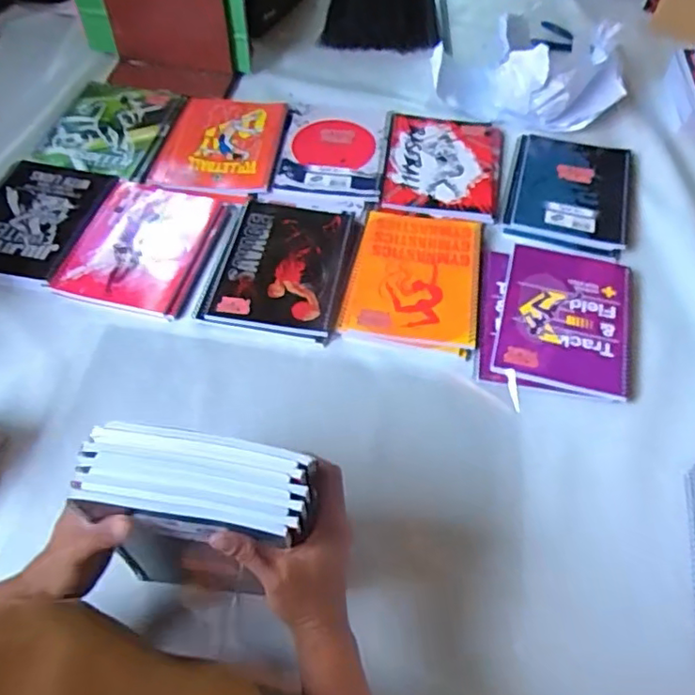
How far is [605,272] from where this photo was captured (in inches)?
29.31

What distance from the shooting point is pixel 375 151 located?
85.6 centimetres

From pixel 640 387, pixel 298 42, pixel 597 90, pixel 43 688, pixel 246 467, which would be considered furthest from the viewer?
pixel 298 42

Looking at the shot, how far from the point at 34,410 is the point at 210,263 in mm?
260

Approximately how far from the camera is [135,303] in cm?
70.8

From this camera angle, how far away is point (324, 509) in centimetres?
42.6

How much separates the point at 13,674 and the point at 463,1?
121.6 centimetres

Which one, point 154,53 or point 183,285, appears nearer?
point 183,285

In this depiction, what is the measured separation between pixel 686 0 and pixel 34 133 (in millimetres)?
1059

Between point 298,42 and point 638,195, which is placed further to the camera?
point 298,42

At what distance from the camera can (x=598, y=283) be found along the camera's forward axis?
0.734m

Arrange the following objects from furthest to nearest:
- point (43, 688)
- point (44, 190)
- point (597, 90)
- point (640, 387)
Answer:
point (597, 90)
point (44, 190)
point (640, 387)
point (43, 688)

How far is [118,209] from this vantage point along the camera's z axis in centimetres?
77.6

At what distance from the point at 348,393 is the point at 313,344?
0.237 feet

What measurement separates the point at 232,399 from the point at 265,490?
27.8 cm

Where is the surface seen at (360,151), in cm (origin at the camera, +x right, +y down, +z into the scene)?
(1.8, -28.0, 85.4)

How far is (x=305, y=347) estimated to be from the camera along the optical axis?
0.687 m

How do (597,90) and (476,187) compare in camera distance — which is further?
(597,90)

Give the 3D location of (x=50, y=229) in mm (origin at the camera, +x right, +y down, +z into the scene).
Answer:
(-378, -150, 758)

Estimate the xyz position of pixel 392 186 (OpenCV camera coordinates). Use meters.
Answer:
(0.061, -0.221, 0.818)

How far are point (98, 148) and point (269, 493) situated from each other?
65.8 centimetres

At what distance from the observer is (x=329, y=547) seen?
41.9 cm

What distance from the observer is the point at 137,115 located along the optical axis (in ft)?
2.905
